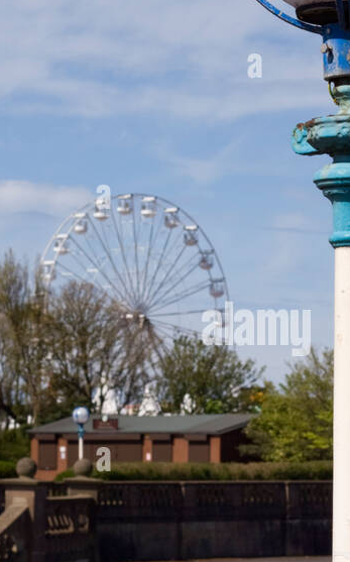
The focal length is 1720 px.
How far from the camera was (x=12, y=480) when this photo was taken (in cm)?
3154

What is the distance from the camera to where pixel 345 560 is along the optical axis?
548 centimetres

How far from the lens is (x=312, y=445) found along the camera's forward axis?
239 feet

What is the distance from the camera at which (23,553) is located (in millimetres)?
30424

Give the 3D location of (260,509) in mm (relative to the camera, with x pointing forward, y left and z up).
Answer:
(53061, -2655, -7077)

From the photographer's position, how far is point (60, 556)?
31.4 m

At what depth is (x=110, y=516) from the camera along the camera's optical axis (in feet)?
163

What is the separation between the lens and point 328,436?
7333cm

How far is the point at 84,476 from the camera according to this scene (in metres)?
35.9

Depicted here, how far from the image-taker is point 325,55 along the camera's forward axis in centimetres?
605

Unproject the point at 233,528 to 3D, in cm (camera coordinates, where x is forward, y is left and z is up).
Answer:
(5239, -179, -757)

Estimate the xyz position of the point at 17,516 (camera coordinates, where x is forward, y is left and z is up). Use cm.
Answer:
(3058, 280, -418)
